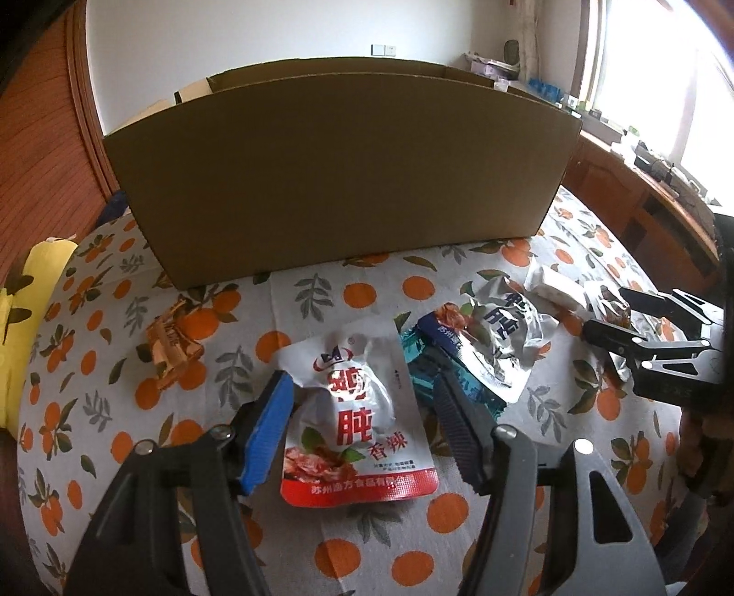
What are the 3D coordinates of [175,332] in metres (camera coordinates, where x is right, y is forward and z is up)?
(-0.101, 0.125, -0.015)

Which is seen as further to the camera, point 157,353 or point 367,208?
point 367,208

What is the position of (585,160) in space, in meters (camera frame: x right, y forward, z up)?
(1.031, 0.886, 0.672)

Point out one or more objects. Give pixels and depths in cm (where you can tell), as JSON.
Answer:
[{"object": "blue-and-silver pouch", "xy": [491, 339], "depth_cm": 13.6}, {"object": "yellow pillow", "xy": [28, 312]}, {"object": "large open cardboard box", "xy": [340, 184], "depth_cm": 14.1}, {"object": "small orange wrapper", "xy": [172, 344], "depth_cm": 12.2}, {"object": "red-and-white snack pouch", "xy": [363, 413], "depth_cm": 11.6}]

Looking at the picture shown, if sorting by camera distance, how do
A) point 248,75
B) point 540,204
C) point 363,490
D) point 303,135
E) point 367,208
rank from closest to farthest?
point 363,490, point 303,135, point 367,208, point 540,204, point 248,75

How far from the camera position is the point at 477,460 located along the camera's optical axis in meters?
0.06

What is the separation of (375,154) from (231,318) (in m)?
0.13

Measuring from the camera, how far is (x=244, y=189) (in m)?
0.13

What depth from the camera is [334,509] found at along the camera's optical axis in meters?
0.10

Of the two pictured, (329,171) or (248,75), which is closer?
(329,171)

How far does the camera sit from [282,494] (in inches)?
3.37

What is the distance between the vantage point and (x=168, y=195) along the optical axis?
113 millimetres

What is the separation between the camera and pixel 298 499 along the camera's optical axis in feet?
0.28

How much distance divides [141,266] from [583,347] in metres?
0.35

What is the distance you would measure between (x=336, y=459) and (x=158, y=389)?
4.32 inches

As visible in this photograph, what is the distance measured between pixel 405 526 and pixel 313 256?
163 millimetres

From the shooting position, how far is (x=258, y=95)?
3.55 inches

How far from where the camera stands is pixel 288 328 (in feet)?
0.51
